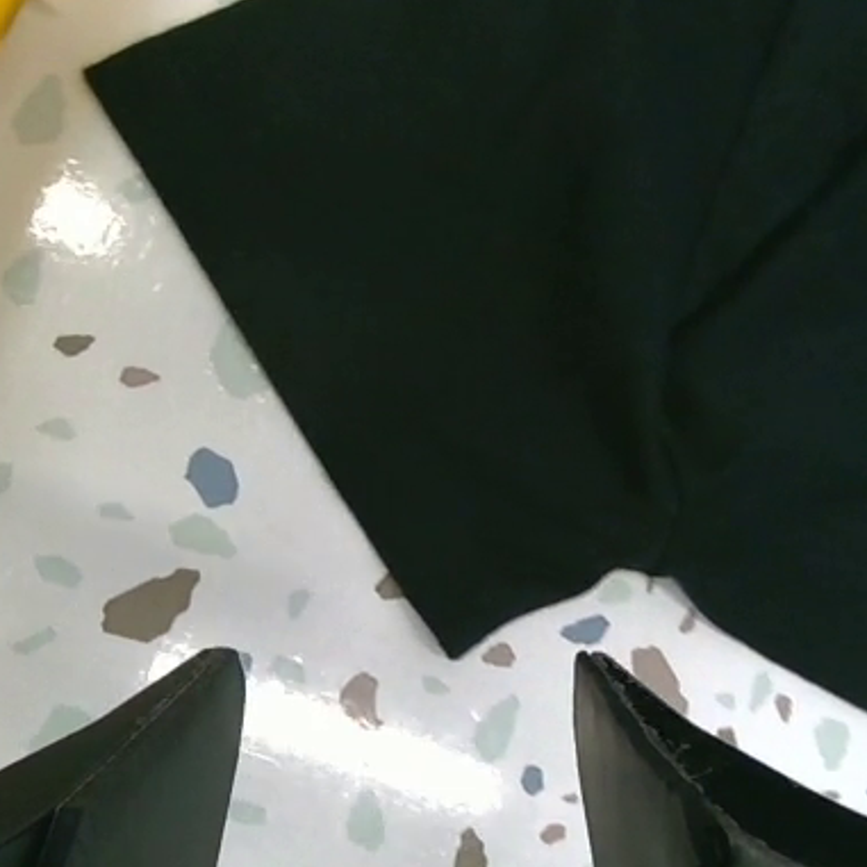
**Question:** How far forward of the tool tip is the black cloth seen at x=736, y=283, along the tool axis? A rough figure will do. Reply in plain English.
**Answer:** Ignoring sideways offset, the black cloth seen at x=736, y=283 is ahead of the fingertips along the tool axis by 153 mm.

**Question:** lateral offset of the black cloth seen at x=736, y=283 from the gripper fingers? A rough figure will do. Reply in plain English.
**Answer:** With respect to the gripper tips, the lateral displacement of the black cloth seen at x=736, y=283 is 95 mm right.

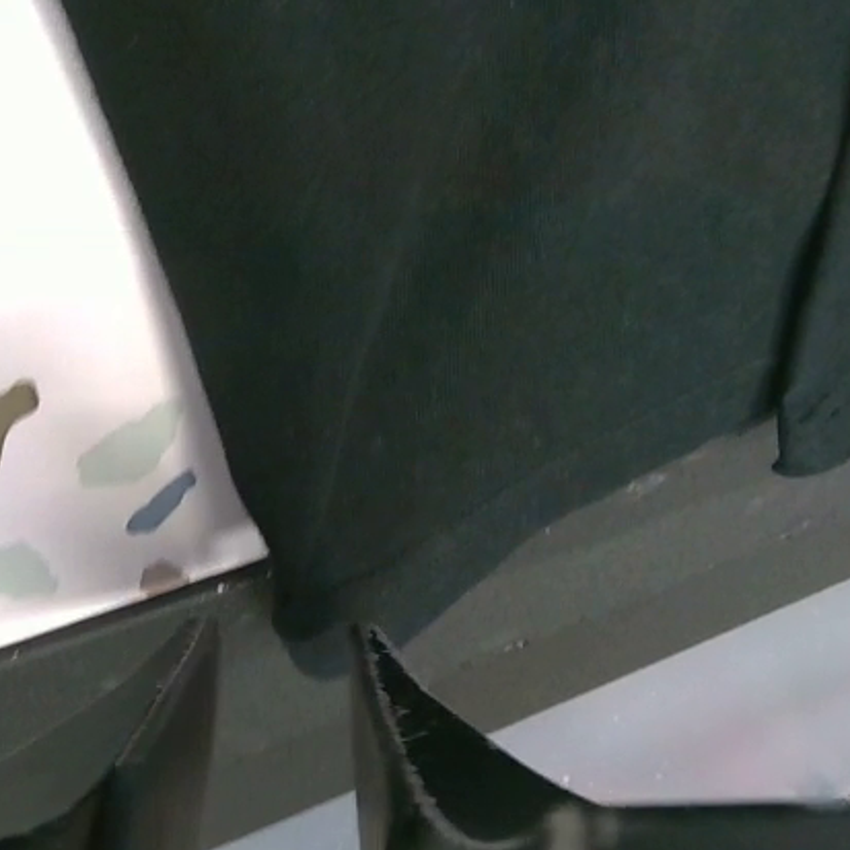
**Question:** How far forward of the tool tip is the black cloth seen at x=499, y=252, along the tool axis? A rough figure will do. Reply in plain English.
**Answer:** Ignoring sideways offset, the black cloth seen at x=499, y=252 is ahead of the fingertips along the tool axis by 36 mm.

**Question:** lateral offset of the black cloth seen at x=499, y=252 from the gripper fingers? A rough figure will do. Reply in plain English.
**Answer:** With respect to the gripper tips, the lateral displacement of the black cloth seen at x=499, y=252 is 37 mm right.

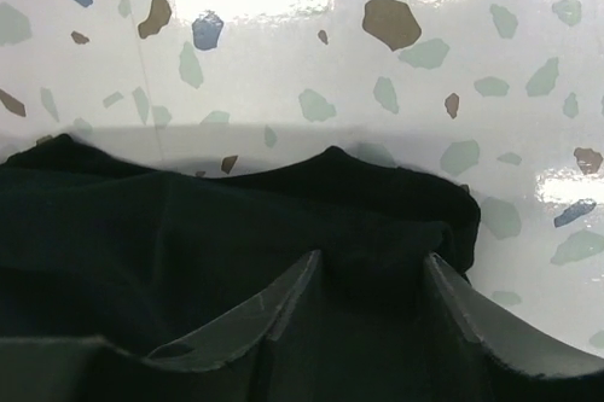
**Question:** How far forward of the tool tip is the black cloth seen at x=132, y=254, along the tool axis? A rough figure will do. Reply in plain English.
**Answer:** Ignoring sideways offset, the black cloth seen at x=132, y=254 is ahead of the fingertips along the tool axis by 18 mm.

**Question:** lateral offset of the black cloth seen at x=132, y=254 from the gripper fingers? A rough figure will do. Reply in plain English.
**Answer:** With respect to the gripper tips, the lateral displacement of the black cloth seen at x=132, y=254 is 90 mm left.

